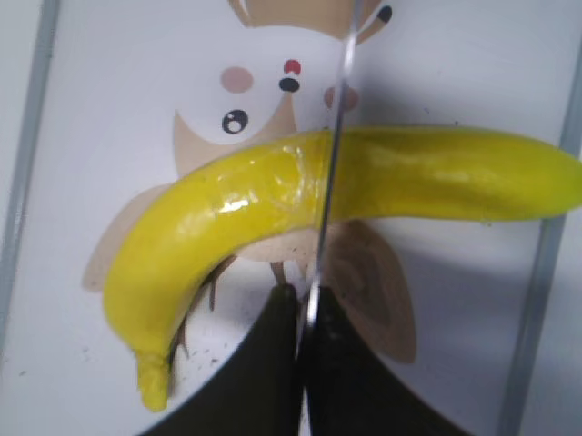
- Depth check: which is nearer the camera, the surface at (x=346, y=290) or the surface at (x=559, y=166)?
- The surface at (x=559, y=166)
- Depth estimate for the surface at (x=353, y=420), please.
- Around 0.064 m
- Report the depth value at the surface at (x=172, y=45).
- Around 0.186 m
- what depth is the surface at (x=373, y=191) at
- Around 0.147 m
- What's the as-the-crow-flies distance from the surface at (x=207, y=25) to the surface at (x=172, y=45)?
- Around 0.017 m
